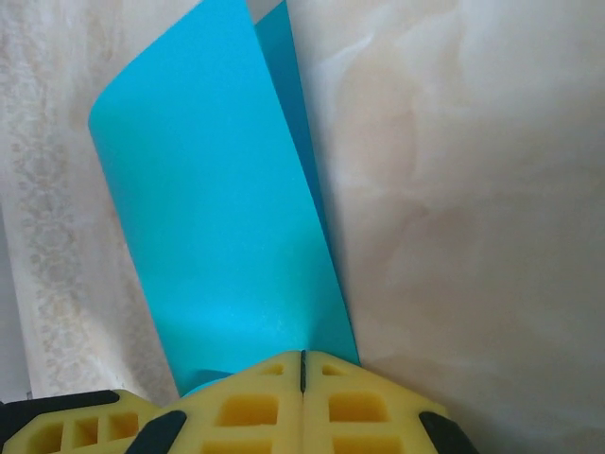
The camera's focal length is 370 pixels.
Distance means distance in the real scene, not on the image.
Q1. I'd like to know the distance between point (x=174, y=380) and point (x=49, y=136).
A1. In the real scene, point (x=174, y=380) and point (x=49, y=136) are separated by 212 mm, point to point.

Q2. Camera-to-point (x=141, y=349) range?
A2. Looking through the camera, point (x=141, y=349) is about 186 mm away.

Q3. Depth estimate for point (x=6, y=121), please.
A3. The camera sees point (x=6, y=121) at a depth of 388 mm.

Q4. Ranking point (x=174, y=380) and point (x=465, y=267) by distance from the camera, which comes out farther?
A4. Of the pair point (x=174, y=380) and point (x=465, y=267), the one farther out is point (x=174, y=380).

